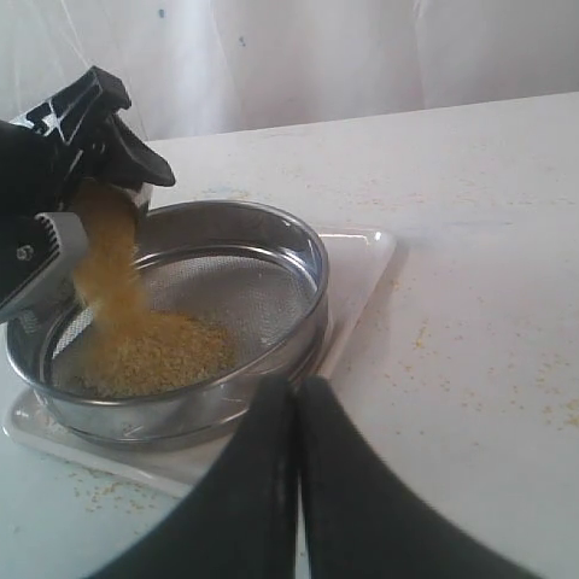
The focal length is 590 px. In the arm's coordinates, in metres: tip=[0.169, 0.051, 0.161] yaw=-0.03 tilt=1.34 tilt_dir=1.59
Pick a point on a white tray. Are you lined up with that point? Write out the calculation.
White tray: pixel (360, 252)
Where the gripper would land if lowered vertically: below the picture
Gap right in the picture ≈ 0.029 m
Gap up in the picture ≈ 0.310 m
Picture right, in the arm's axes = (cos(yaw), sin(yaw)) = (cos(-0.03), sin(-0.03)) = (1.000, -0.030)
Picture up, in the arm's axes = (-sin(yaw), cos(yaw)) = (0.030, 1.000)
Move = gap right · picture right + gap up · picture up = 0.029 · (1.000, -0.030) + 0.310 · (0.030, 1.000) = (0.038, 0.309) m
Goal = tip + move = (0.169, 0.051) + (0.038, 0.309) = (0.207, 0.360) m
Distance to move = √(0.038² + 0.309²) = 0.311 m
Lined up (within 0.02 m)? 0.311 ≥ 0.02, so no
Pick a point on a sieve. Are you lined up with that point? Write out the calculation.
Sieve: pixel (239, 265)
Where the gripper would land if lowered vertically: below the picture
Gap right in the picture ≈ -0.066 m
Gap up in the picture ≈ 0.309 m
Picture right, in the arm's axes = (cos(yaw), sin(yaw)) = (cos(-0.03), sin(-0.03)) = (1.000, -0.030)
Picture up, in the arm's axes = (-sin(yaw), cos(yaw)) = (0.030, 1.000)
Move = gap right · picture right + gap up · picture up = -0.066 · (1.000, -0.030) + 0.309 · (0.030, 1.000) = (-0.057, 0.311) m
Goal = tip + move = (0.169, 0.051) + (-0.057, 0.311) = (0.112, 0.362) m
Distance to move = √((-0.057)² + 0.311²) = 0.316 m
Lined up (within 0.02 m)? 0.316 ≥ 0.02, so no
